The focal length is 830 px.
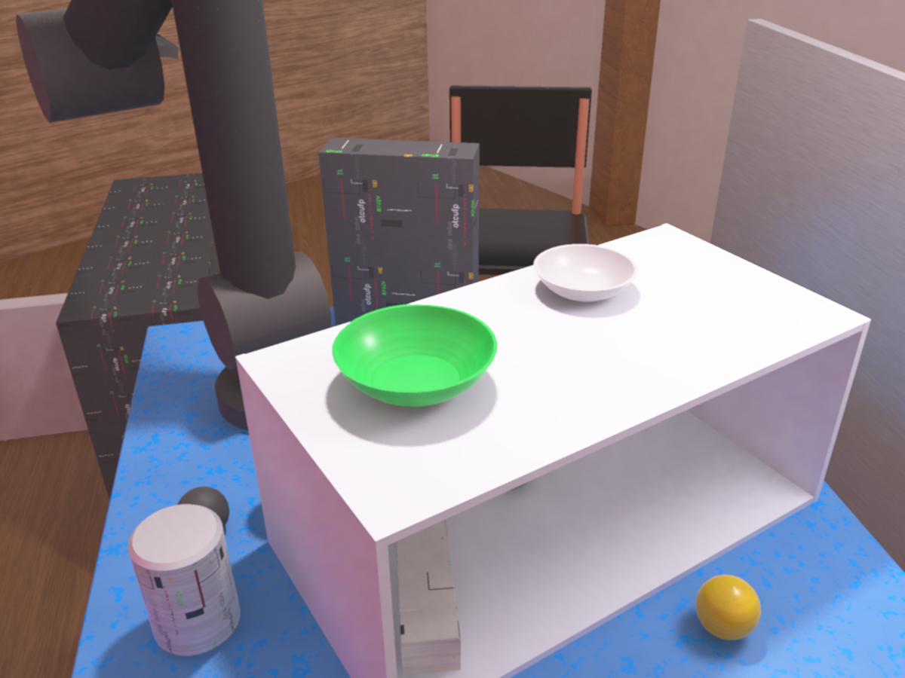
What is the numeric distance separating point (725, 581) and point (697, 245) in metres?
0.353

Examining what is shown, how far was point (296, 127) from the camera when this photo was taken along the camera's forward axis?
4059 millimetres

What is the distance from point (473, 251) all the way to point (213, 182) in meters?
0.351

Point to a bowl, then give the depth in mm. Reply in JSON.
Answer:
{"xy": [585, 271], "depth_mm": 818}

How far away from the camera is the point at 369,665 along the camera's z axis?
0.621 meters

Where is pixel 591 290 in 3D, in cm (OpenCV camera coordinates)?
(12.4, -4.3, 74.3)

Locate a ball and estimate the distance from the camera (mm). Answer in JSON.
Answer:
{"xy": [728, 607], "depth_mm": 684}

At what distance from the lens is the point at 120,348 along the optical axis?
1.556 meters

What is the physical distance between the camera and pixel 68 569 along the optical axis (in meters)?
1.991

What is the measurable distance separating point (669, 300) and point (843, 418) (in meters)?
0.388

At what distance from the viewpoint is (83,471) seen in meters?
2.295

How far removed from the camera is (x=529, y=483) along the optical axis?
0.871 m

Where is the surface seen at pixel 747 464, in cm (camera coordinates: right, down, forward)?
(31.7, 13.5, 89.3)

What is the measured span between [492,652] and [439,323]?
278 mm

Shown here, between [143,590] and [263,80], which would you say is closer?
[143,590]

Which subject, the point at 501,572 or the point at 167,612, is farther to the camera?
the point at 501,572

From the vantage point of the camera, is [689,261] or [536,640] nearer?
[536,640]

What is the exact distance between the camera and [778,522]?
0.830 m

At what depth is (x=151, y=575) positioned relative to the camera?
0.650 metres
